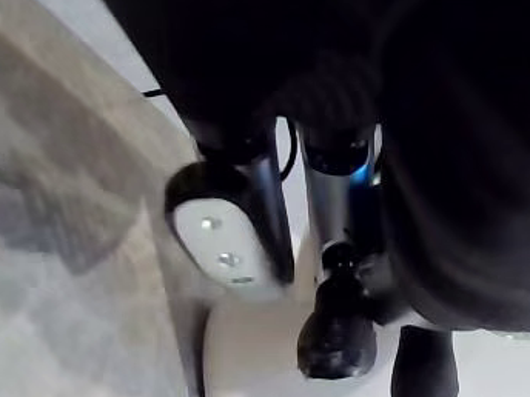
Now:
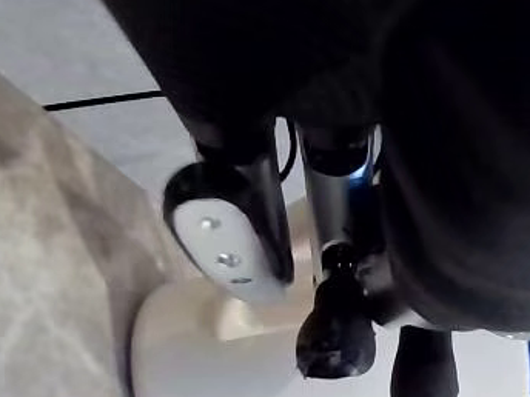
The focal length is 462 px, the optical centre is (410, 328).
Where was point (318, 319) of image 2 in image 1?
on the gripper
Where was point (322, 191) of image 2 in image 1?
on the gripper
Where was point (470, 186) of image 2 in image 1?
on the gripper
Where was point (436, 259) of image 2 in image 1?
on the gripper
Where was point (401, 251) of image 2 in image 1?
on the gripper
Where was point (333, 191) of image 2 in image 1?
on the gripper
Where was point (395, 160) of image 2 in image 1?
on the gripper
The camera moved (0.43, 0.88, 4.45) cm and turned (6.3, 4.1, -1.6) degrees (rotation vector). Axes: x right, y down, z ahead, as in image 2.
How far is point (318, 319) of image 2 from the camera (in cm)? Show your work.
Match in image 1: it moves with the camera, so can't triangulate
Estimated depth ≈ 10.0 cm
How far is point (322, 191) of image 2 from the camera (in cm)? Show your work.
Match in image 1: it moves with the camera, so can't triangulate
Estimated depth ≈ 11.2 cm
